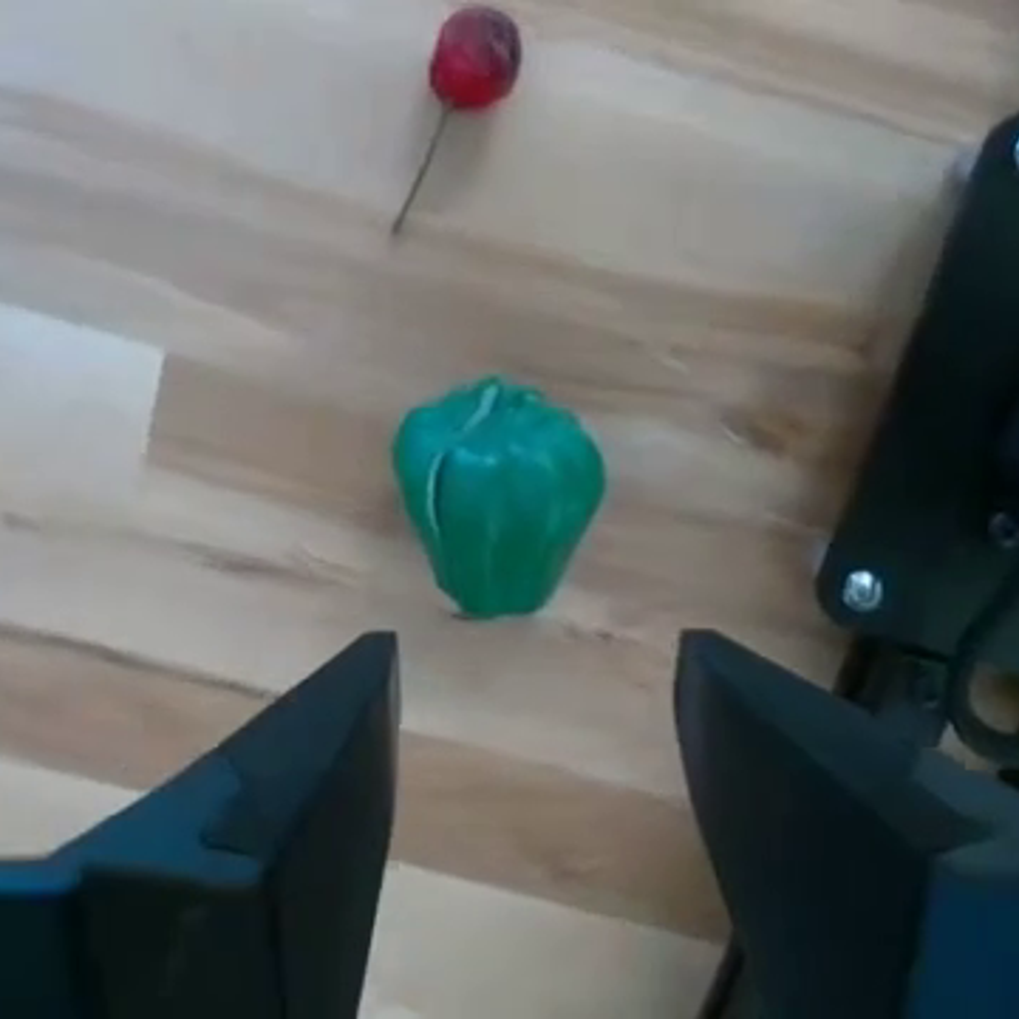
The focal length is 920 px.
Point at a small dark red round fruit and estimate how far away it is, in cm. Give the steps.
Location: (465, 75)
Endpoints: (434, 58), (519, 58)
Size in the image = 519 − 434 = 85 px
Actual size ≈ 1.9 cm
Depth = focal length × actual size / size in the image = 920 × 1.9 / 85 = 20.6 cm
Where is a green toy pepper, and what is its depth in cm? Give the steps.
Location: (496, 457)
Endpoints: (463, 389), (551, 595)
Size in the image = √((551 − 463)² + (595 − 389)²) = 224 px
Actual size ≈ 5.4 cm
Depth = focal length × actual size / size in the image = 920 × 5.4 / 224 = 22.2 cm
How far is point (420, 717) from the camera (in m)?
0.265
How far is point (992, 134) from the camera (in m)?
0.202
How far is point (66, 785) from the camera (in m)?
0.276
